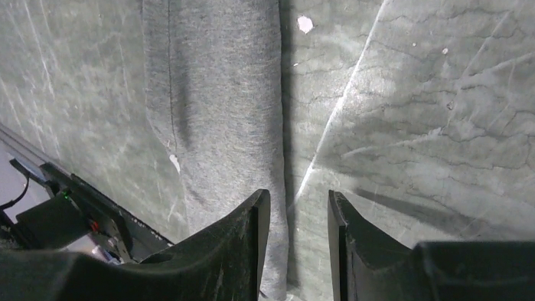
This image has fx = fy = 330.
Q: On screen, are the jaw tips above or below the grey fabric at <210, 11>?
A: below
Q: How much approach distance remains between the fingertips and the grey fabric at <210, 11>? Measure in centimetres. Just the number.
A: 5.9
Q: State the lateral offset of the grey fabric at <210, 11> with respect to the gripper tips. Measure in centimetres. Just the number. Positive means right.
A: -3.9
